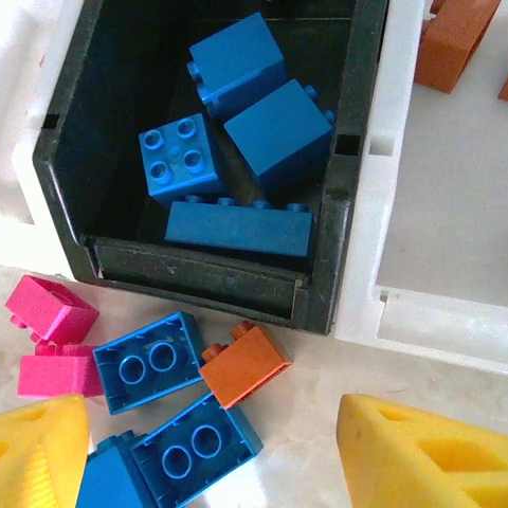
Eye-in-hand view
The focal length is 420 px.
If the pink lego at (44, 307) tows the blue brick at (206, 441) behind it, which way is the pair heading in the image, right or left? Answer in JSON.

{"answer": "left"}

If the camera were pointing due south, would the pink lego at (44, 307) be east or west of the blue lego at (237, 66)? Answer in JSON.

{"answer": "east"}

